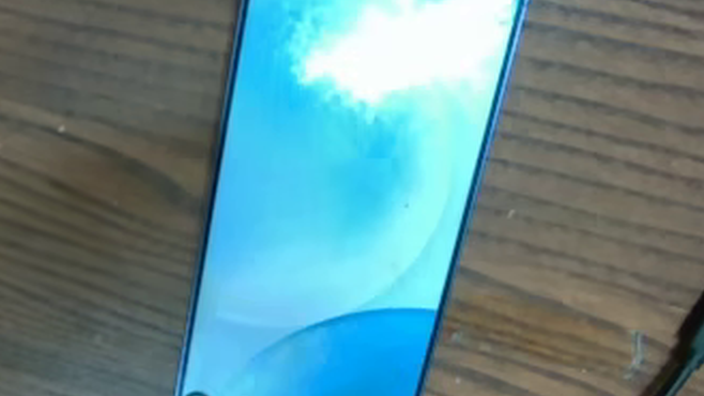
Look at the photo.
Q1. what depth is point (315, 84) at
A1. 19.5 cm

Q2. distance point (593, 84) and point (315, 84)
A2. 8.2 cm

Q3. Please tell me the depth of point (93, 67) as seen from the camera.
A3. 19.3 cm

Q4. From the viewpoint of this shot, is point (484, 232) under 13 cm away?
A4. no

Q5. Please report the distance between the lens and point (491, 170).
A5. 21.6 cm

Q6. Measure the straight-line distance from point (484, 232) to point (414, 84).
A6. 5.2 cm

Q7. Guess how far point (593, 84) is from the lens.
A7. 21.6 cm

